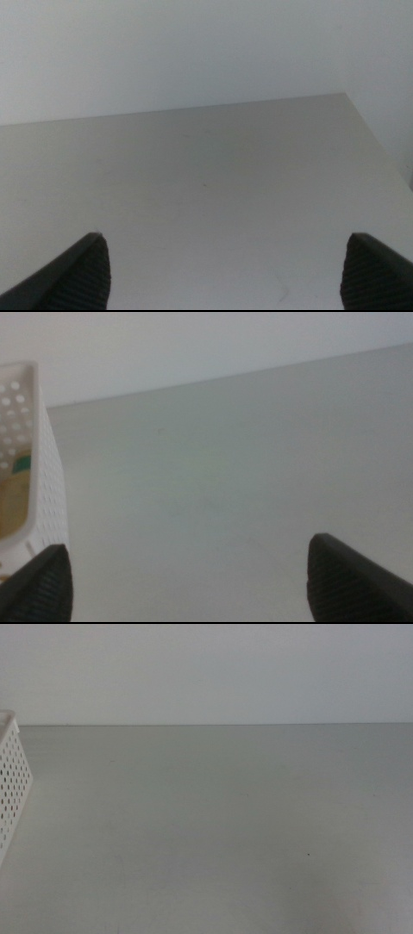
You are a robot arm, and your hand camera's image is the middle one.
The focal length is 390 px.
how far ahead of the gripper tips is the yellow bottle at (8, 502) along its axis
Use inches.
10.1 inches

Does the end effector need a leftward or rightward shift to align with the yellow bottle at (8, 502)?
Left

